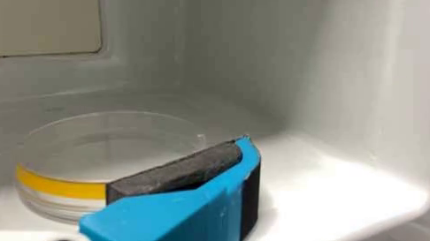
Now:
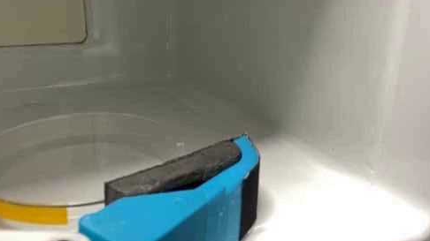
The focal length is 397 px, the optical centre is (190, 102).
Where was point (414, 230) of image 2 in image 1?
[411, 207]
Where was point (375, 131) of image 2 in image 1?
[375, 121]
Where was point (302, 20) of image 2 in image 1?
[305, 25]
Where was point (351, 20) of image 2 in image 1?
[351, 24]
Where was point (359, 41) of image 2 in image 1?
[359, 41]
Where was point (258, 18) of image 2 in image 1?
[264, 24]
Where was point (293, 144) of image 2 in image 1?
[299, 139]
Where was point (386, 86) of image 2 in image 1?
[384, 81]
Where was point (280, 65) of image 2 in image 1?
[285, 67]
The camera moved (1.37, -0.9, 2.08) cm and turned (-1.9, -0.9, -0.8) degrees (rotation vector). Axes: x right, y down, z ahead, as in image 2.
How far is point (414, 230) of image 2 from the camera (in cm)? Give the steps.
Same point in image 1: (411, 207)
Lens distortion: small
Without the rotation = (411, 207) rotated by (1.9, 0.9, 0.8) degrees = (416, 197)
Parallax in y = 197 - 230 = -33 px
Pixels from centre = 197 - 102 = 95 px
Depth = (focal length · move down - pixels from centre · move ahead) / parallax = (397 · (-0.9) - 95 · 2.08) / (-33) = (-357.3 - 197.6) / (-33) = -554.9 / (-33) = 16.8 cm
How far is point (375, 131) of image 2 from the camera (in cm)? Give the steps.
Same point in image 1: (375, 121)
Lens distortion: small
Without the rotation = (375, 121) rotated by (1.9, 0.9, 0.8) degrees = (382, 111)
Parallax in y = 111 - 131 = -20 px
Pixels from centre = 111 - 102 = 9 px
Depth = (focal length · move down - pixels from centre · move ahead) / parallax = (397 · (-0.9) - 9 · 2.08) / (-20) = (-357.3 - 18.72) / (-20) = -376.02 / (-20) = 18.8 cm
